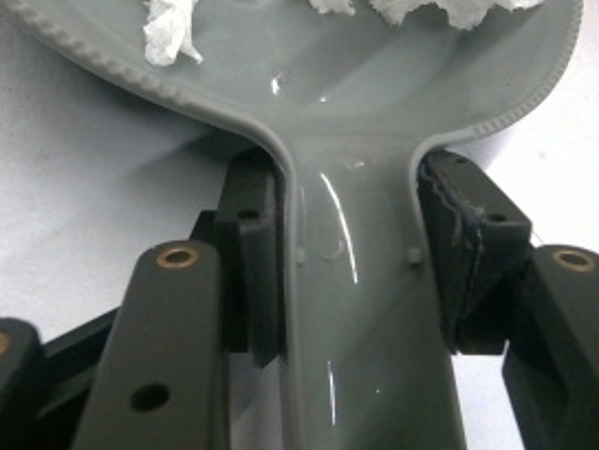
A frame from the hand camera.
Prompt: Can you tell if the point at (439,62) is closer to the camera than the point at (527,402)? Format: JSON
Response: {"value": false}

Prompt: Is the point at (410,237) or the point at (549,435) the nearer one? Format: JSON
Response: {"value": "point at (549,435)"}

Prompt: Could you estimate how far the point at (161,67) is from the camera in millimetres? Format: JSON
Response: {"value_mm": 107}

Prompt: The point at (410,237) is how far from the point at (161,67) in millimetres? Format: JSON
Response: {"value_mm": 66}

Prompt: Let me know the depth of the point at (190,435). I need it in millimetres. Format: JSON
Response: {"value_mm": 49}

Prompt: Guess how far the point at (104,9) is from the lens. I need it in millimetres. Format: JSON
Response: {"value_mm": 106}

